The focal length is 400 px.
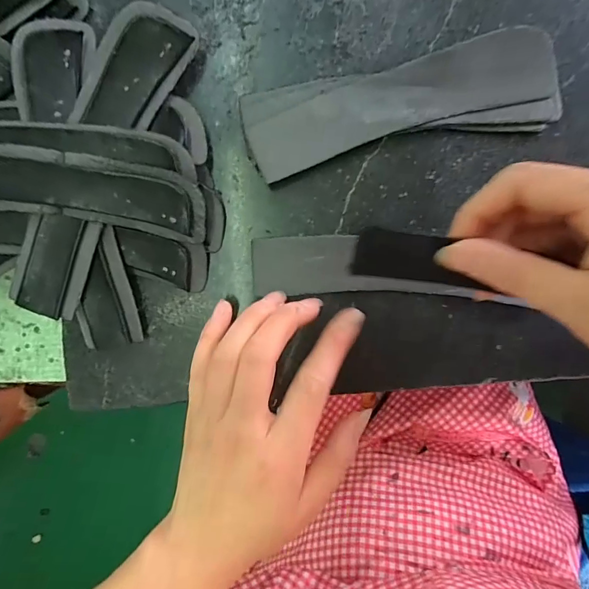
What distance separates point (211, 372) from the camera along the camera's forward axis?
0.212 meters

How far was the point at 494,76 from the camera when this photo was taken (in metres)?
0.228

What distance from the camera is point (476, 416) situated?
337 mm

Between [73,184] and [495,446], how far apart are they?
37.9 cm

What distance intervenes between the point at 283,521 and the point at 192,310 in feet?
0.427

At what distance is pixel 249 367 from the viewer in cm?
20.3

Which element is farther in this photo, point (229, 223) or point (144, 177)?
point (229, 223)

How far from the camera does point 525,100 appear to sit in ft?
0.765

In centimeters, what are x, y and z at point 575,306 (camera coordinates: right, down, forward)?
(11.4, 0.5, 16.1)

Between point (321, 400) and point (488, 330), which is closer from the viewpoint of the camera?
point (321, 400)

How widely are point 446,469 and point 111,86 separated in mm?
362

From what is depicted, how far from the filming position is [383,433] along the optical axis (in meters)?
0.341

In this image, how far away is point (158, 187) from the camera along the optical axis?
212mm

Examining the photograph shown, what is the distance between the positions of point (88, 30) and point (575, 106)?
0.282 meters

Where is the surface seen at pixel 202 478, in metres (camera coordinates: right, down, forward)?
(-0.050, 0.100, 0.216)

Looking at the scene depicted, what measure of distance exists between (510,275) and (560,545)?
0.281 metres

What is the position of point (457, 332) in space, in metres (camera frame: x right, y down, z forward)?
(0.103, 0.024, 0.251)

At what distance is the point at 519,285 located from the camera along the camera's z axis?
0.553ft

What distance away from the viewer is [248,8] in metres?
0.231

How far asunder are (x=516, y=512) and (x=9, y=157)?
0.421 meters

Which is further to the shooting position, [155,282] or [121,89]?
[155,282]
